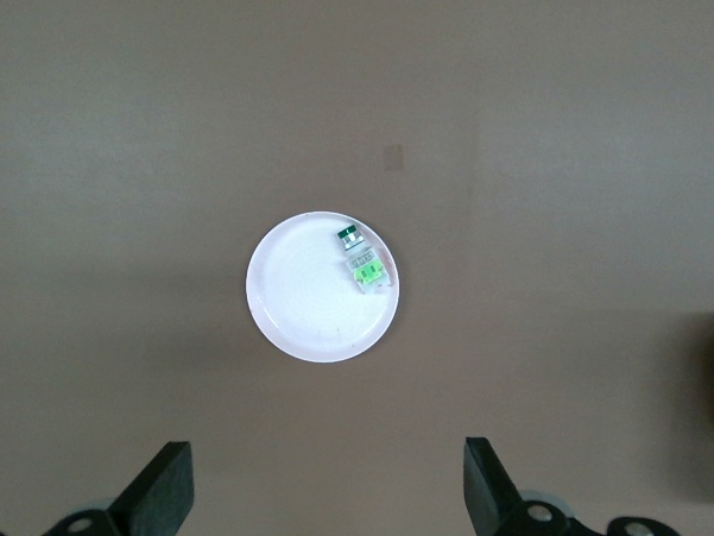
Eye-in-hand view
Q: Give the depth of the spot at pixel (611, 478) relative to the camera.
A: Its depth is about 59.1 cm.
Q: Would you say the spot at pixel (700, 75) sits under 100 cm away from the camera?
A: Yes.
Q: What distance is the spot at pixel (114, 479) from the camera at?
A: Estimated at 61.7 cm.
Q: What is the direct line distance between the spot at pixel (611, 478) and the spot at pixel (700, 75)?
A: That's roughly 50.5 cm.
